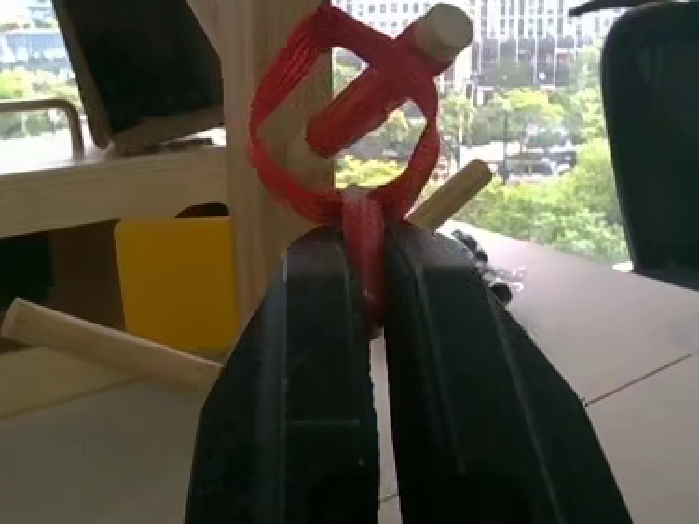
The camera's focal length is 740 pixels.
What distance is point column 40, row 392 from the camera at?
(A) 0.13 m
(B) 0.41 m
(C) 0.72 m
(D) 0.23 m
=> (B) 0.41 m
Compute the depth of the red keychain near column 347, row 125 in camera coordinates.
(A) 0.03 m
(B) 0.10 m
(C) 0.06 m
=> (B) 0.10 m
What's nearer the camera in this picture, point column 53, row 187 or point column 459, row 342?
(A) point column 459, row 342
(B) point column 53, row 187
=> (A) point column 459, row 342
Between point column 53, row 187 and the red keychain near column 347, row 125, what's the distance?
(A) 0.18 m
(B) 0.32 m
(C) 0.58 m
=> (B) 0.32 m
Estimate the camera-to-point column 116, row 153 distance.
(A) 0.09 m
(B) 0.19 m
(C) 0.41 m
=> (C) 0.41 m
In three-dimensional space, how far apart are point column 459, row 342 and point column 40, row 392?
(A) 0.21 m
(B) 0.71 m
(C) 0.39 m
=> (C) 0.39 m
